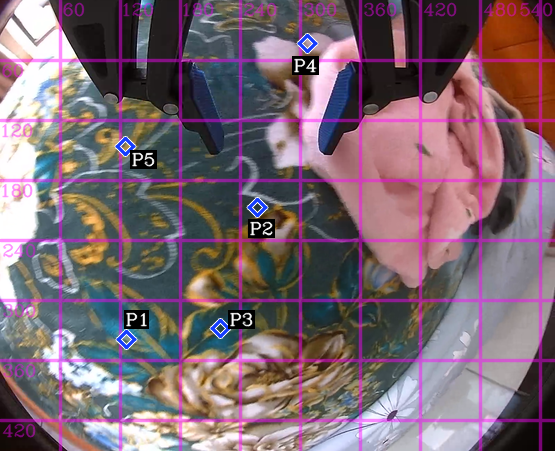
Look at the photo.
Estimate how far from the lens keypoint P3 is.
15.3 cm.
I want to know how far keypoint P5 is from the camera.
11.9 cm.
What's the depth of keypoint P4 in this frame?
16.2 cm.
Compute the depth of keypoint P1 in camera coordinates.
12.4 cm.
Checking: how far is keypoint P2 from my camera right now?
15.7 cm.
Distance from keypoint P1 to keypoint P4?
31.8 cm.
